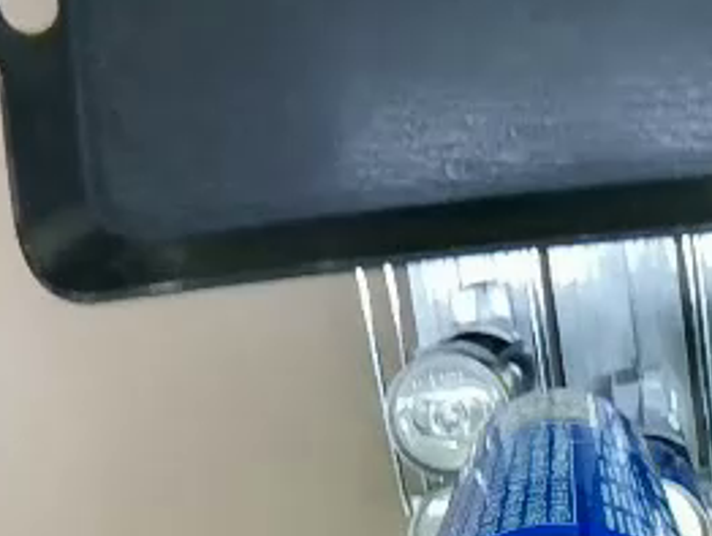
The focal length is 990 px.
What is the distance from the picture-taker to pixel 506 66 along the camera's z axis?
32.7cm

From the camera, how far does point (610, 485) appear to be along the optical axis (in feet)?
0.51

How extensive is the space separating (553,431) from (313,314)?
341mm

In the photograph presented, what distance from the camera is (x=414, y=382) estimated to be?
0.39 meters

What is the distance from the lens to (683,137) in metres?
0.32

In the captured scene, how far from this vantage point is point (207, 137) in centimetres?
35.2

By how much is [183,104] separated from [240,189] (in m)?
0.04

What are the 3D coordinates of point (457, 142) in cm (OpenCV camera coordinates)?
(3.4, -4.3, 33.3)

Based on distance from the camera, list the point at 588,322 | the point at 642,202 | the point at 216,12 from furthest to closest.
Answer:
1. the point at 588,322
2. the point at 216,12
3. the point at 642,202

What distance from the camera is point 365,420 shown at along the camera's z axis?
0.53 meters

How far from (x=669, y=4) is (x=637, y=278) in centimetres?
19.7

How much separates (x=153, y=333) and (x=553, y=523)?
0.45 meters

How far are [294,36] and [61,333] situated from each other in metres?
0.30

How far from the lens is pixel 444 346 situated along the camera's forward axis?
41.5 centimetres

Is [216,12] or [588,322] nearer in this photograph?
[216,12]

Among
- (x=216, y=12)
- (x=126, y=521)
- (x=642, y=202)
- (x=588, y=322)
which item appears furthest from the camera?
(x=126, y=521)

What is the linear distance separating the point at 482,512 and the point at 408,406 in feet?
0.79

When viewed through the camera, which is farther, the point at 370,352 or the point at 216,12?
the point at 370,352

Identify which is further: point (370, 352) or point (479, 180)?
point (370, 352)

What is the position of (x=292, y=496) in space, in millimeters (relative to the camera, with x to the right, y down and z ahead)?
(-37, 126, 542)

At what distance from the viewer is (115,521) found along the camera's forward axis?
57.2 cm

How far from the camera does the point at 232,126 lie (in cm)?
35.0

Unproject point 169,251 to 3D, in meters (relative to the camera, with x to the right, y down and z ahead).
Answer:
(-0.068, -0.007, 0.357)
